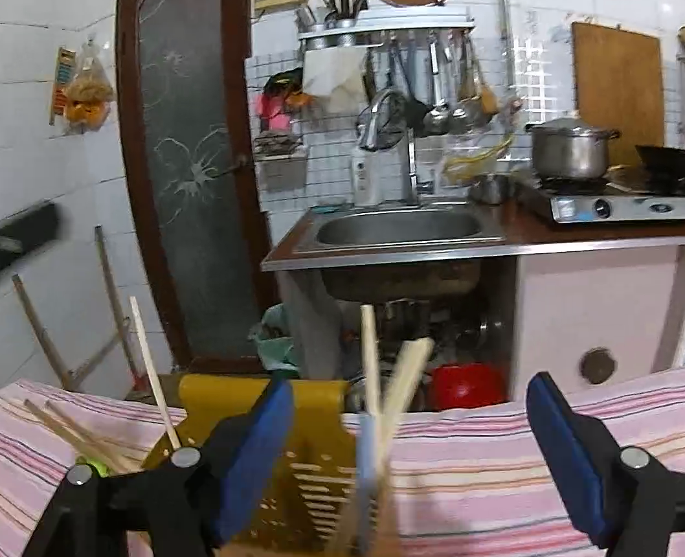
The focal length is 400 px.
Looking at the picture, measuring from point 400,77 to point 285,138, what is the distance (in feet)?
1.445

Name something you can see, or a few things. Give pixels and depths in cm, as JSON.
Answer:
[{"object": "stove", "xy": [634, 206], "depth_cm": 85.0}, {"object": "sink", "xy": [401, 228], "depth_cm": 108.1}, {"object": "blue-handled utensil", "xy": [366, 462], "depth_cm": 19.3}, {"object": "pink striped cloth", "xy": [497, 504], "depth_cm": 26.9}, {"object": "yellow slotted basket", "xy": [303, 484], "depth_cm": 23.3}, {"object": "lidded pot", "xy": [569, 147], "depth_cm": 92.0}]

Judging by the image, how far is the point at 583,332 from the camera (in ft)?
3.213

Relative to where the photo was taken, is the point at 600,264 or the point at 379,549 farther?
the point at 600,264

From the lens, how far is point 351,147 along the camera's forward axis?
1.377 metres

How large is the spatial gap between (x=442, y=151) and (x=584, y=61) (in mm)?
677

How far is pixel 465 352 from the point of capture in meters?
1.364

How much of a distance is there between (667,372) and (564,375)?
0.762 meters

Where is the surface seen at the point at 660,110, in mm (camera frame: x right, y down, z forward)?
(1252, -691, 1119)

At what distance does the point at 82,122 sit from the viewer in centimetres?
139.9

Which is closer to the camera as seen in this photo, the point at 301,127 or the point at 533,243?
the point at 533,243

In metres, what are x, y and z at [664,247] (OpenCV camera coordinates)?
(0.911, -0.086, 0.864)

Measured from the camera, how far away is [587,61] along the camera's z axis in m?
1.117

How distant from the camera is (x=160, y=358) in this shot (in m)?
1.885

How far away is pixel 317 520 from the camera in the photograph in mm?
242

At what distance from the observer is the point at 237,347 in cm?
180.7

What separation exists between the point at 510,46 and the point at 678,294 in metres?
1.023

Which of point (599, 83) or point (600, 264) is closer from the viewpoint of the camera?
point (600, 264)
